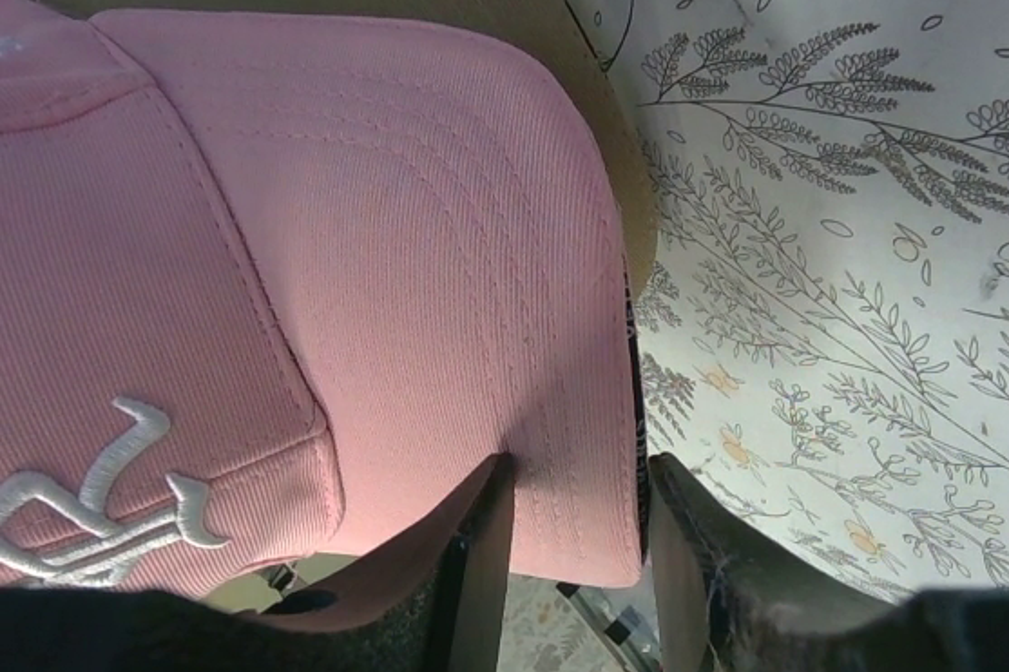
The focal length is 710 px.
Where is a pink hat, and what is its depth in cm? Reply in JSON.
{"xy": [312, 276], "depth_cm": 15.4}
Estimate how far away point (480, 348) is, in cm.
15.1
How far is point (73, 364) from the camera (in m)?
0.141
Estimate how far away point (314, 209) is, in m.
0.149
